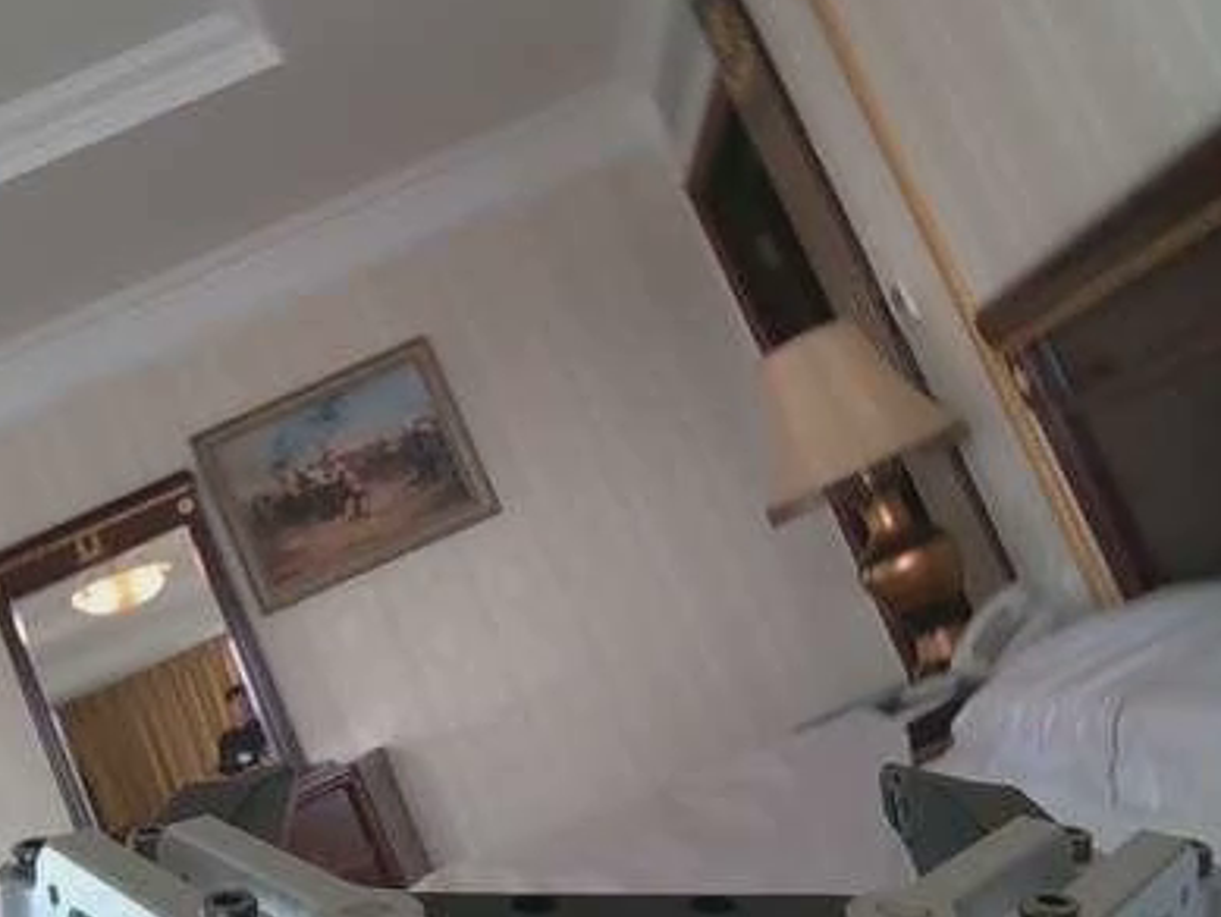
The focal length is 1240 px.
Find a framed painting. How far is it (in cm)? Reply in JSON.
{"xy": [349, 472], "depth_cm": 372.5}
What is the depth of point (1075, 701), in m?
1.38
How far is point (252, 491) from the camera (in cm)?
372.4
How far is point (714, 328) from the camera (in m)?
3.75
